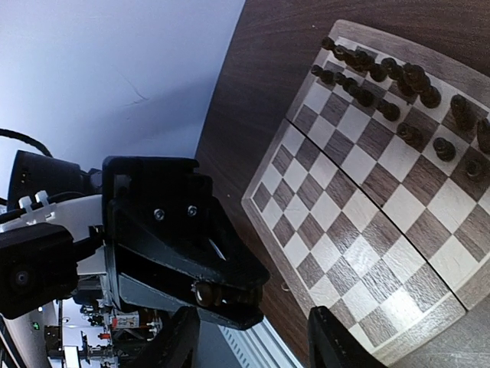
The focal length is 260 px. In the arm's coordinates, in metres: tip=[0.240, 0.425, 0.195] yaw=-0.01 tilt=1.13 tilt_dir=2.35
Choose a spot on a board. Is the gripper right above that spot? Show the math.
Board: at (370, 225)
Spot straight below the gripper: (410, 276)
Error right in the image ≈ -0.035 m
Error up in the image ≈ 0.047 m
Image right, in the arm's axes = (cos(yaw), sin(yaw)) = (cos(-0.01), sin(-0.01)) = (1.000, -0.010)
Image up, in the arm's axes = (-sin(yaw), cos(yaw)) = (0.010, 1.000)
Move = error right * image right + error up * image up = -0.035 * (1.000, -0.010) + 0.047 * (0.010, 1.000) = (-0.035, 0.047) m
New position = tip + move = (0.240, 0.425) + (-0.035, 0.047) = (0.205, 0.472) m
Distance to move = sqrt((-0.035)^2 + 0.047^2) = 0.059 m
Lined up (within 0.02 m)? 0.059 >= 0.02, so no
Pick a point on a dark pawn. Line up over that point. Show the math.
Dark pawn: at (445, 149)
Spot straight below the gripper: (410, 276)
Error right in the image ≈ 0.050 m
Error up in the image ≈ 0.086 m
Image right, in the arm's axes = (cos(yaw), sin(yaw)) = (cos(-0.01), sin(-0.01)) = (1.000, -0.010)
Image up, in the arm's axes = (-sin(yaw), cos(yaw)) = (0.010, 1.000)
Move = error right * image right + error up * image up = 0.050 * (1.000, -0.010) + 0.086 * (0.010, 1.000) = (0.051, 0.085) m
New position = tip + move = (0.240, 0.425) + (0.051, 0.085) = (0.291, 0.510) m
Distance to move = sqrt(0.051^2 + 0.085^2) = 0.099 m
Lined up to begin with (within 0.02 m)? 0.099 >= 0.02, so no
